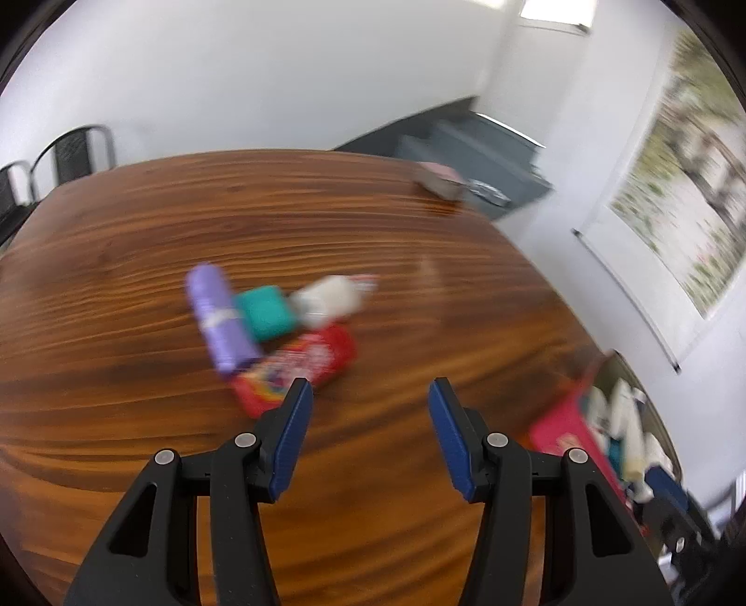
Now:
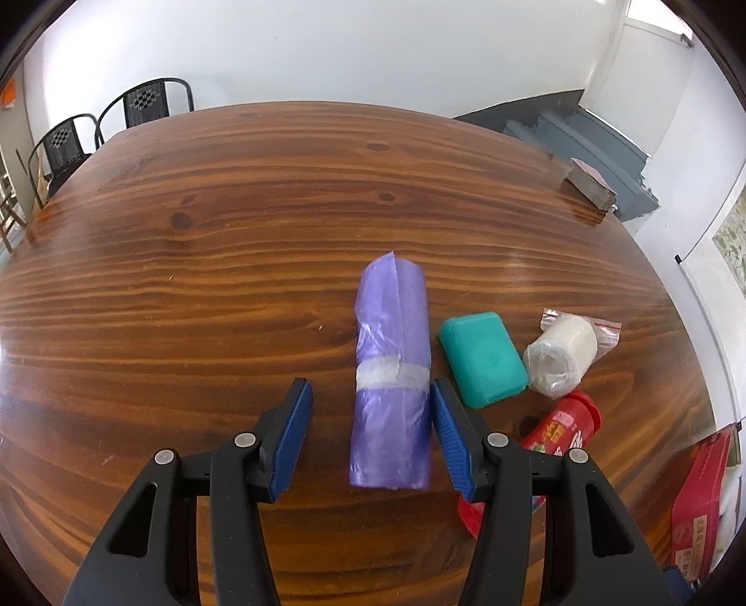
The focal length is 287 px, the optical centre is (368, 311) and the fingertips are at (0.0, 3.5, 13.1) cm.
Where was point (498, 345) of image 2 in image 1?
[272, 303]
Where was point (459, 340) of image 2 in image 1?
[247, 303]
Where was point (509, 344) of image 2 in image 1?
[281, 301]
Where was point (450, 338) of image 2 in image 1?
[243, 303]
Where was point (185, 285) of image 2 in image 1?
[108, 295]
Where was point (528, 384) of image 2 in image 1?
[297, 322]
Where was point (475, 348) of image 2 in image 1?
[256, 306]
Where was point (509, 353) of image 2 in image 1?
[280, 306]
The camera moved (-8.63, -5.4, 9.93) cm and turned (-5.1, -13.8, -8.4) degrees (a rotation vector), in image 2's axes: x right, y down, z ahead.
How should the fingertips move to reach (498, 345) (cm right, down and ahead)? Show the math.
Same point in image 1: (272, 303)
Lens distortion: too large to triangulate
Depth by eye ~ 13.9 cm
Right of the camera ~ 6.8 cm
Down from the camera ~ 1.8 cm
Offset = (right, down, depth) - fingertips = (6.8, 1.8, 13.9) - (0.0, 3.5, 13.1) = (6.8, -1.7, 0.8) cm
Between the fingers? no
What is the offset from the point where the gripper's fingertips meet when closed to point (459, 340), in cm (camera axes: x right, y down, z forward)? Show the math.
Same point in image 1: (247, 303)
Lens distortion: too large to triangulate
Depth by eye ~ 13.9 cm
Right of the camera ~ 4.6 cm
Down from the camera ~ 1.5 cm
Offset = (right, down, depth) - fingertips = (4.6, 1.5, 13.9) - (0.0, 3.5, 13.1) = (4.6, -2.0, 0.8) cm
Between the fingers? maybe
